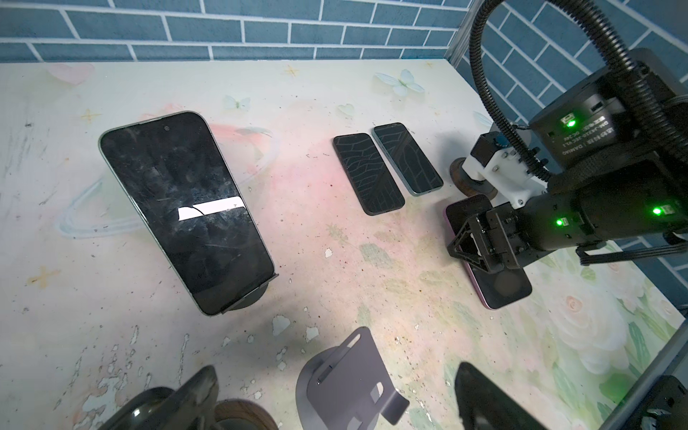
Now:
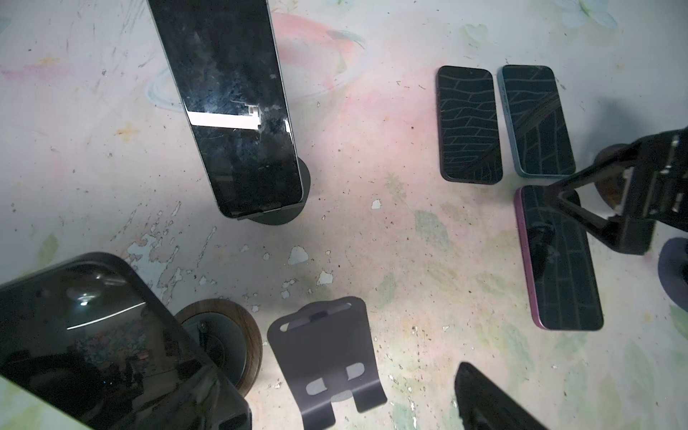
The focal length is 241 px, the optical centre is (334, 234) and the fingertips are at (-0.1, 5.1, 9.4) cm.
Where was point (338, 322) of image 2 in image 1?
[355, 354]
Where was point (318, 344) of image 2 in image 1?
[345, 382]
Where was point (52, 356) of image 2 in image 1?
out of view
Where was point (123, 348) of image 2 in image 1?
out of view
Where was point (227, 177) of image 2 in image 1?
[204, 278]
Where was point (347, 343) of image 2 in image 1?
[365, 369]
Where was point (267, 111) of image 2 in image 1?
[228, 211]
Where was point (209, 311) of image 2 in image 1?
[214, 423]
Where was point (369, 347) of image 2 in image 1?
[382, 365]
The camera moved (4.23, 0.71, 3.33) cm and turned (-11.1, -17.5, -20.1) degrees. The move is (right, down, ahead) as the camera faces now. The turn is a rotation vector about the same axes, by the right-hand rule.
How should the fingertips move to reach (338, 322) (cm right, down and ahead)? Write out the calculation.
Match in image 1: (355, 354)
Lens distortion: small
With the camera's turn undone = (355, 354) rotated by (11.1, 17.5, 20.1) degrees = (393, 317)
Disparity in x = 393 − 338 = 55 px
Pixels from centre = 393 − 334 = 59 px
Depth = (focal length × move right − pixels from centre × move ahead) / disparity = (241 × 4.23 − 59 × 3.33) / 55 = (1019.43 − 196.47) / 55 = 822.96 / 55 = 15.0 cm
Right of the camera ≈ 0.2 cm
Down from the camera ≈ 5.0 cm
Offset = (right, down, depth) − fingertips = (0.2, 5.0, 15.0) − (-0.1, 5.1, 9.4) = (0.3, -0.1, 5.6) cm
Between the fingers? no
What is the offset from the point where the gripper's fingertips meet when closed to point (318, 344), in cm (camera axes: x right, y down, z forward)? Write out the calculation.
Match in image 1: (345, 382)
Lens distortion: small, but non-square pixels can throw off triangulation
Depth by eye ≈ 14.6 cm
Right of the camera ≈ -1.0 cm
Down from the camera ≈ 6.1 cm
Offset = (right, down, depth) − fingertips = (-1.0, 6.1, 14.6) − (-0.1, 5.1, 9.4) = (-0.9, 1.0, 5.2) cm
Between the fingers? no
